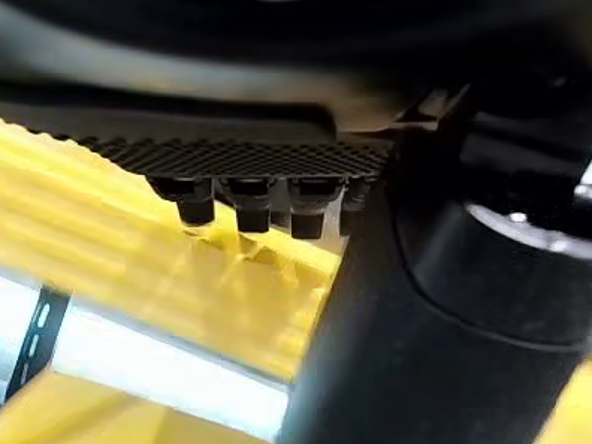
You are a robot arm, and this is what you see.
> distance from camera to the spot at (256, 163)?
about 9.0 centimeters
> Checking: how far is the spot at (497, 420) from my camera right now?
about 7.1 centimeters
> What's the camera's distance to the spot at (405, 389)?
about 7.4 centimeters
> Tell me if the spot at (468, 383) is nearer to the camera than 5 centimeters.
no
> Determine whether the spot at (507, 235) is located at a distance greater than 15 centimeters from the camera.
no
